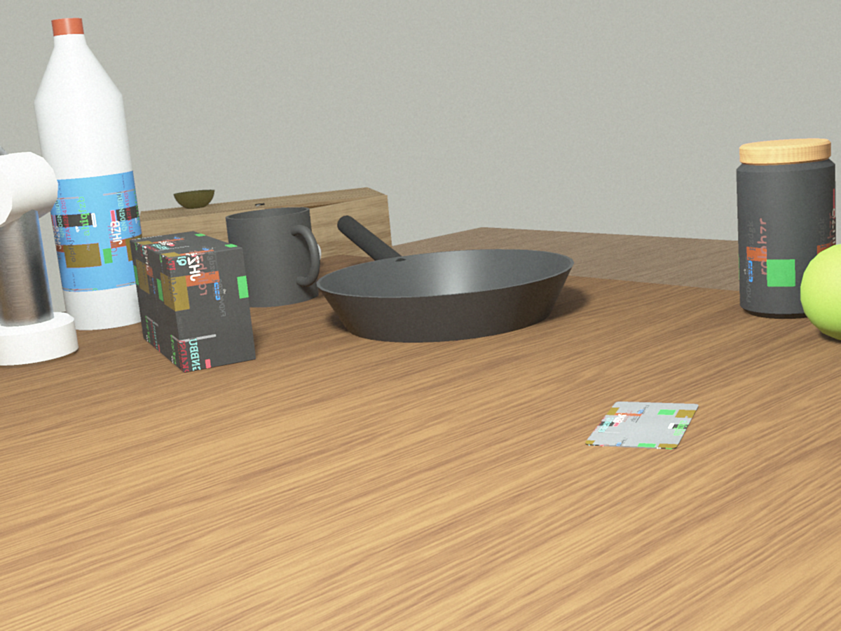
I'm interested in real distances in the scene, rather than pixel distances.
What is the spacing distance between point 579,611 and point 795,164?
552mm

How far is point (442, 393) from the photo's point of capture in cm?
79.0

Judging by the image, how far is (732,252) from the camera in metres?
5.674

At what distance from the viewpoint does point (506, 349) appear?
2.957 feet

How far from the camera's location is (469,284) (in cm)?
113.0

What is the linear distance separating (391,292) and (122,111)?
13.06 inches

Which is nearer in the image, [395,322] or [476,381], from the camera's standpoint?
[476,381]

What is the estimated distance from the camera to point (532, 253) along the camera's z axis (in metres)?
1.102

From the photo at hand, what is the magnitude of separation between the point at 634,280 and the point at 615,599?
15.747 feet

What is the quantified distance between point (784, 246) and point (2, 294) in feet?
2.231

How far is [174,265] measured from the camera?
2.954 ft

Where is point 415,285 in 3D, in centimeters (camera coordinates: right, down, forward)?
(-0.5, -3.0, 113.1)

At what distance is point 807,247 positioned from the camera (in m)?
0.899

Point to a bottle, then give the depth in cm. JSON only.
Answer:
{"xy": [89, 182], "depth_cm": 110.6}

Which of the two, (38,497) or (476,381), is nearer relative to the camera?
(38,497)

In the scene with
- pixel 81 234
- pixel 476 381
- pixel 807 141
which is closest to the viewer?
pixel 476 381

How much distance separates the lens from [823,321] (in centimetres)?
81.7

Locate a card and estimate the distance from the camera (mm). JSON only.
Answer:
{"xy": [643, 425], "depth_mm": 680}

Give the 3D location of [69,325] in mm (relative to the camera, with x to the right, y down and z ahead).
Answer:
(-322, 9, 1015)
